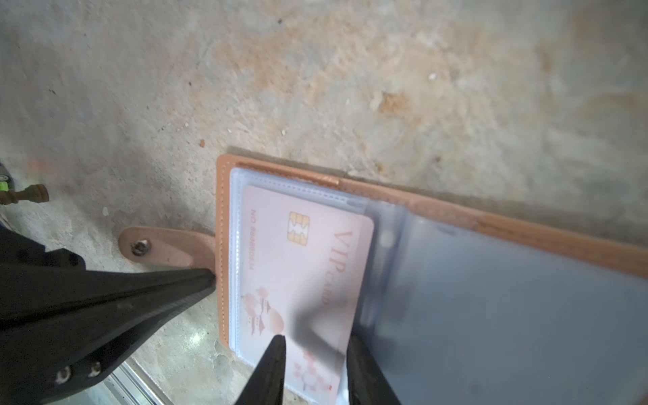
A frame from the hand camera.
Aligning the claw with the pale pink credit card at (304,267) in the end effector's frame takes 5 millimeters to the left and 26 millimeters up.
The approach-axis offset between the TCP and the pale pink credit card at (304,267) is 15 millimeters.
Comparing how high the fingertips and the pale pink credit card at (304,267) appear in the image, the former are lower.
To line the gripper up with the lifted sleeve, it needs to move 55 millimeters to the right.
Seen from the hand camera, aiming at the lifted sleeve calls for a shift up.
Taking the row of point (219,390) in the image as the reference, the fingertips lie above it.
